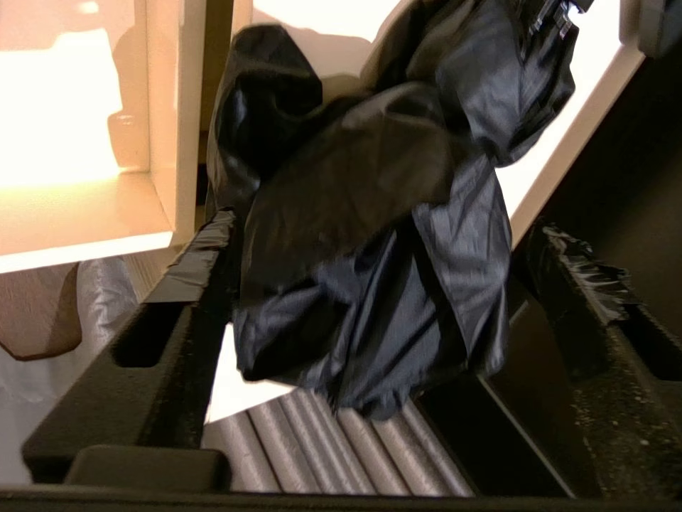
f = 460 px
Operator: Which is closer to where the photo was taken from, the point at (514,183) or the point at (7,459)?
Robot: the point at (514,183)
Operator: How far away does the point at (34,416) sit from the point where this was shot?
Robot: 74.8 centimeters
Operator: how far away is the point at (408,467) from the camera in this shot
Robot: 69.4 centimeters
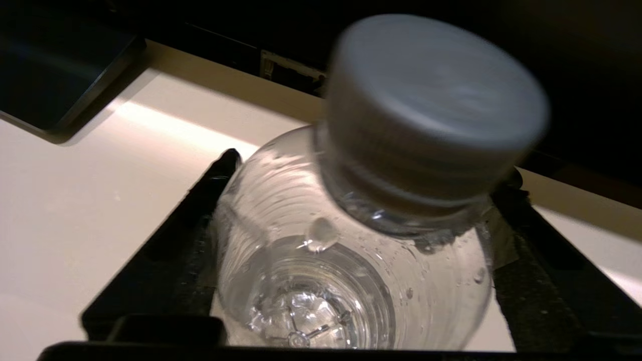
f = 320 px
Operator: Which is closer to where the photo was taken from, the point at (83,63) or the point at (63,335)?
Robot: the point at (63,335)
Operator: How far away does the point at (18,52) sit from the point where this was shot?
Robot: 23.0 centimeters
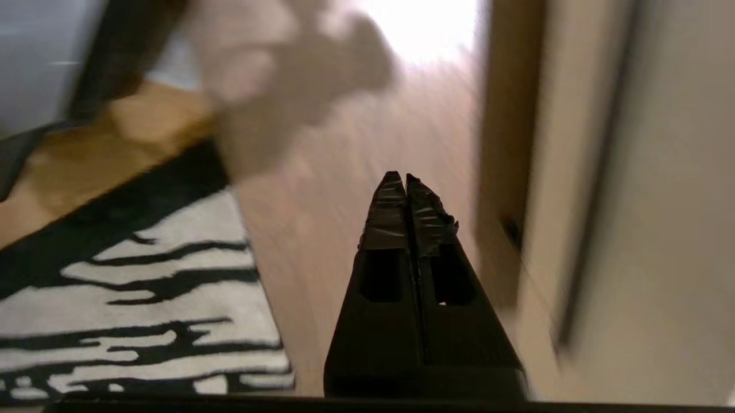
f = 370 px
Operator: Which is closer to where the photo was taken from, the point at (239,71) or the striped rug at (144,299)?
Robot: the point at (239,71)
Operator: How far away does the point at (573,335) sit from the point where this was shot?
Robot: 37.6 centimeters
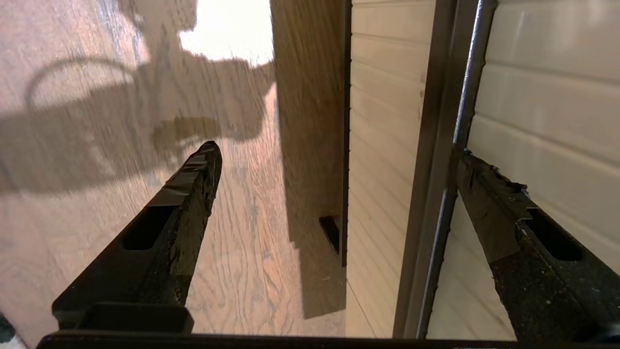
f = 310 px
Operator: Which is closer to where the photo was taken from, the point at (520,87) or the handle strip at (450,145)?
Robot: the point at (520,87)
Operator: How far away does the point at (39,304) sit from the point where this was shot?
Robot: 41.3 centimeters
